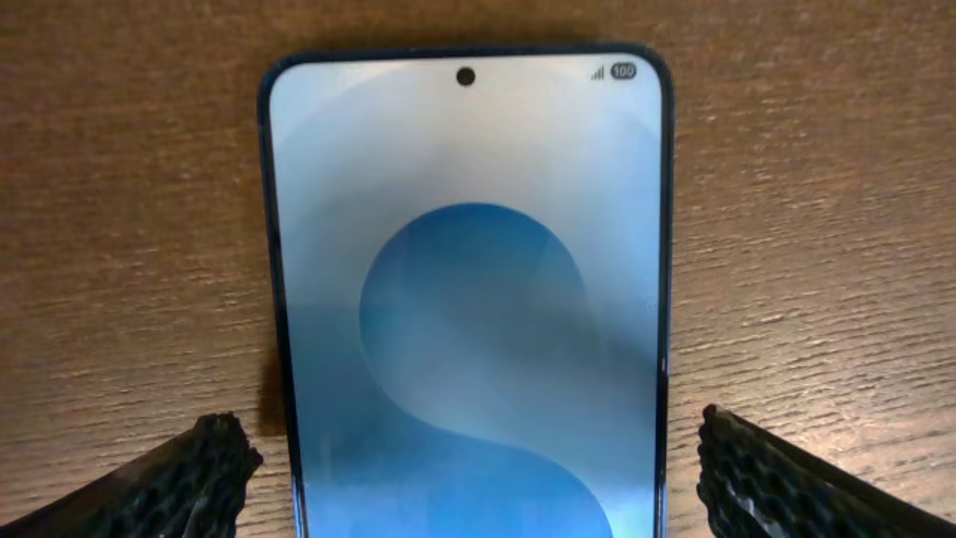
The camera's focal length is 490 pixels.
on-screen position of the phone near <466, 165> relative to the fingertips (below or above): above
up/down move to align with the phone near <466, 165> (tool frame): 5 centimetres up
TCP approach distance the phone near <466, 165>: 2 centimetres
